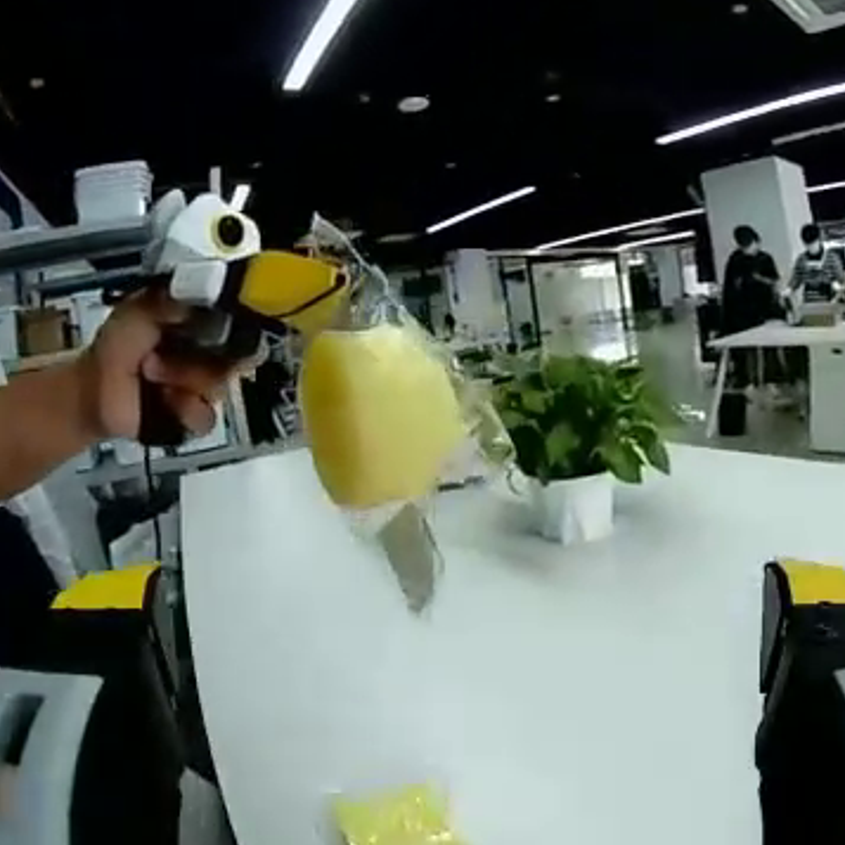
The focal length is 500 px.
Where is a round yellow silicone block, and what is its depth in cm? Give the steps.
Pixel: (382, 415)
Edge pixels: (362, 330), (402, 501)
Size in the image = sqrt((402 - 362)**2 + (501 - 330)**2) = 176 px
Real size ~ 6.7 cm
Distance from the camera = focal length * real size / size in the image = 500 * 6.7 / 176 = 19.0 cm
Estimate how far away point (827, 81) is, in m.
2.585
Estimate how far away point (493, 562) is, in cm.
78.6
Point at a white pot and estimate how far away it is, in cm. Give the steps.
Pixel: (571, 510)
Edge pixels: (536, 514), (612, 505)
Size in the image = sqrt((612 - 536)**2 + (514 - 505)**2) = 77 px
Real size ~ 13.1 cm
Distance from the camera = focal length * real size / size in the image = 500 * 13.1 / 77 = 85.1 cm
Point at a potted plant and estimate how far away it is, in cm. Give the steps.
Pixel: (588, 420)
Edge pixels: (519, 463), (668, 410)
Size in the image = sqrt((668 - 519)**2 + (463 - 410)**2) = 158 px
Real size ~ 26.1 cm
Distance from the camera = focal length * real size / size in the image = 500 * 26.1 / 158 = 82.6 cm
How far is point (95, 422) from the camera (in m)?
0.253
